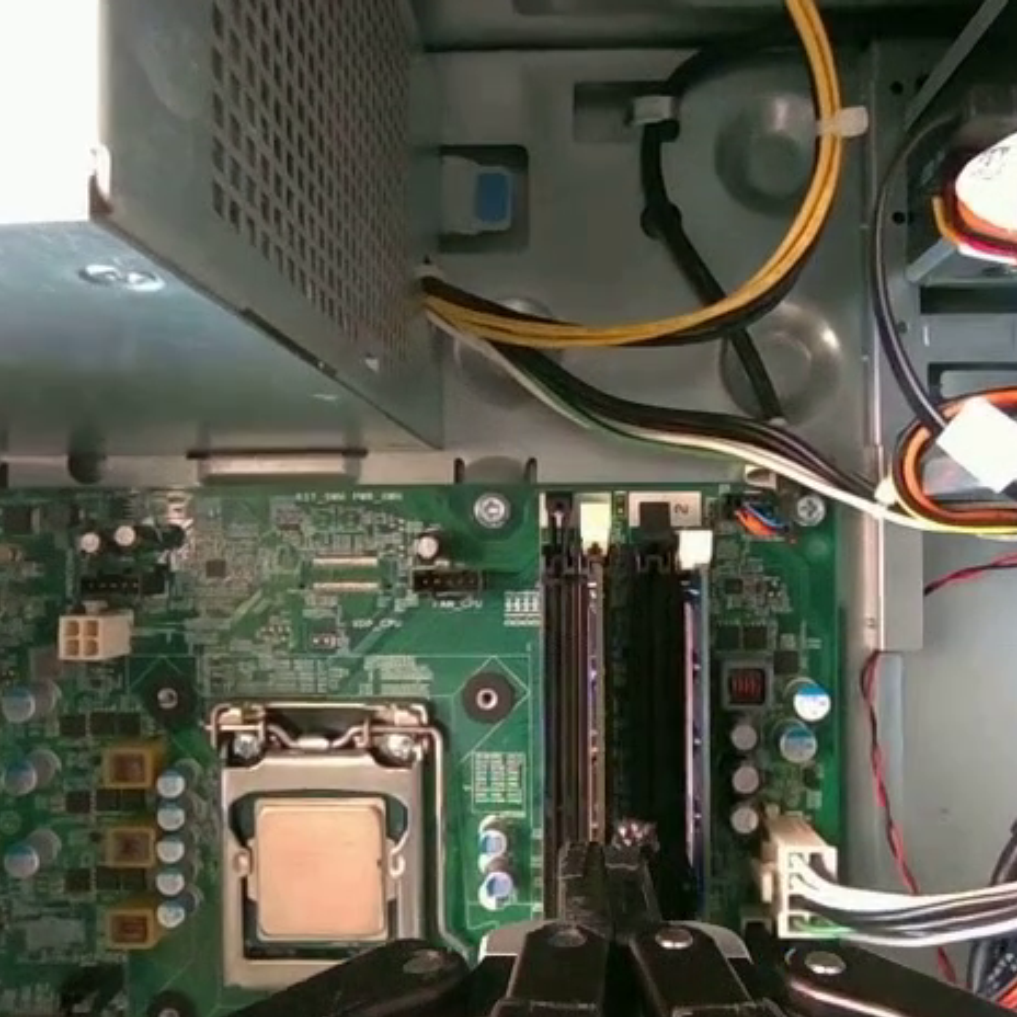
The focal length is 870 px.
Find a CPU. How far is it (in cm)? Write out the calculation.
Location: (316, 871)
Opposite edges: (321, 798), (321, 941)
Span in the image = 941 − 798 = 143 px
True span ≈ 3.2 cm
Depth = focal length × true span / span in the image = 870 × 3.2 / 143 = 19.5 cm
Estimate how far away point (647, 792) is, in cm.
18.3
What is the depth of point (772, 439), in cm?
19.4
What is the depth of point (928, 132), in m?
0.147
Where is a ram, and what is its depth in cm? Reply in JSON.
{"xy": [595, 702], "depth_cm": 18.2}
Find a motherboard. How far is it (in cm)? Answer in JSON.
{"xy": [358, 625], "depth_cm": 20.1}
